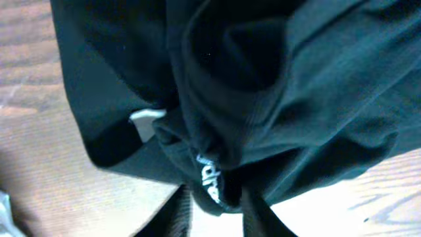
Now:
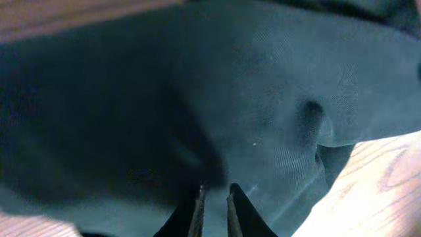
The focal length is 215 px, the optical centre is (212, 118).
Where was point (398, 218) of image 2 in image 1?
out of view
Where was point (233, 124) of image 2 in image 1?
out of view
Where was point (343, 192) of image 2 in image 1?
out of view
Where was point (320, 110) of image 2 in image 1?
out of view
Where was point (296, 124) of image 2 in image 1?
out of view
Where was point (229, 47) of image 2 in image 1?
out of view
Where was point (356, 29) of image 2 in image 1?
out of view
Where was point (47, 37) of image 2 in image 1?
out of view
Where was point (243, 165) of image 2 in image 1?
out of view
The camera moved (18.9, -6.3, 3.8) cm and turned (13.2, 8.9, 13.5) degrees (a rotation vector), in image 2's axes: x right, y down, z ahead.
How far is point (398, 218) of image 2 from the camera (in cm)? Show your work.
Same point in image 1: out of view, so can't triangulate
Depth ≈ 28.3 cm
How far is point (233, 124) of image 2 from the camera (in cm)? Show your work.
Same point in image 1: out of view, so can't triangulate
Depth ≈ 16.8 cm
